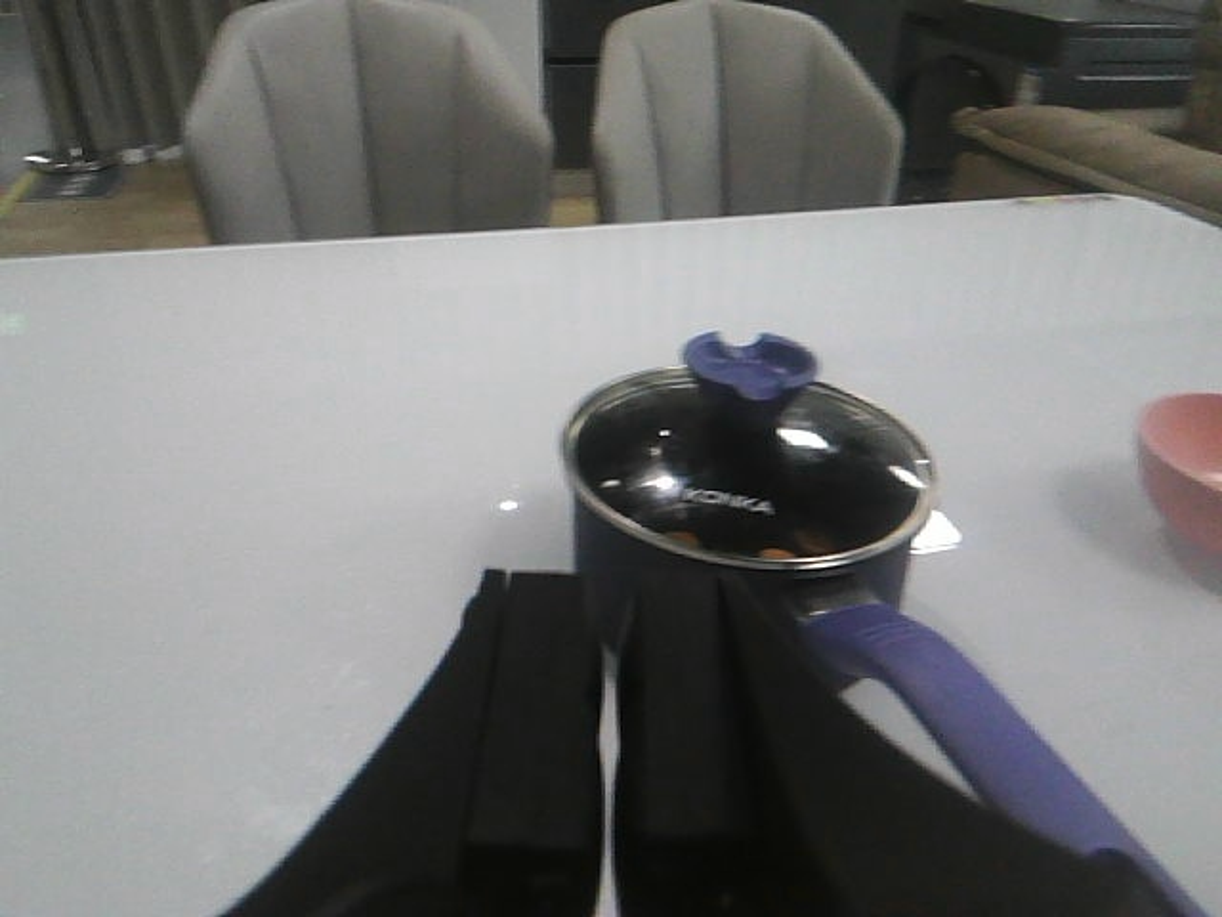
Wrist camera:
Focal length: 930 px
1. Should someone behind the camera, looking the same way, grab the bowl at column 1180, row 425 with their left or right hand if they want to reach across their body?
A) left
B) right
A)
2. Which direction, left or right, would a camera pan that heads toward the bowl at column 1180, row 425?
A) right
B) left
A)
